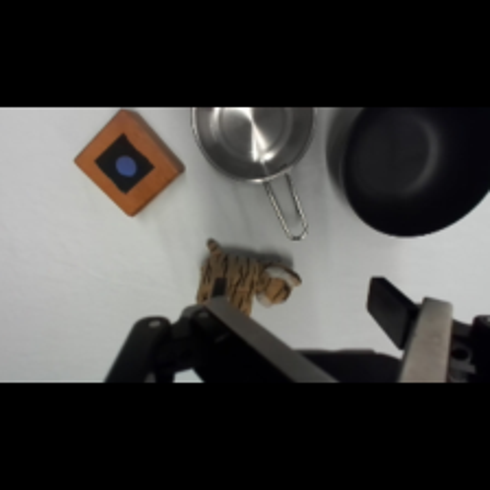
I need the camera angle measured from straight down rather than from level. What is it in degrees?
19 degrees
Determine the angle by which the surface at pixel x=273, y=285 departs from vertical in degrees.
77 degrees
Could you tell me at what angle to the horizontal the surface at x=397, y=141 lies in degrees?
2 degrees
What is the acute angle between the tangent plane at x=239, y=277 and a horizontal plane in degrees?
31 degrees
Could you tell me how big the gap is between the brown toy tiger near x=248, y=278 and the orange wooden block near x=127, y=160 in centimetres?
9cm
